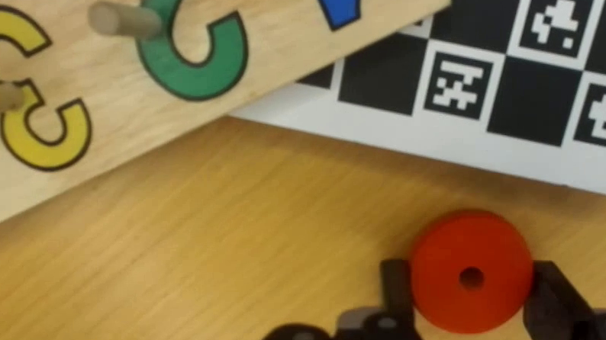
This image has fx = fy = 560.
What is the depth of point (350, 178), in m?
0.167
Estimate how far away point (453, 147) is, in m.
0.149
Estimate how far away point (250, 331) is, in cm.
18.1
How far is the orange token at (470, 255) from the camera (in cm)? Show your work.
Actual size ≈ 3.7 cm
Edges: (466, 210), (477, 333)
Size in pixels = √((477 − 466)² + (333 − 210)²) = 123 px
Distance from the camera = focal length × actual size ÷ size in pixels = 560 × 3.7 ÷ 123 = 16.8 cm
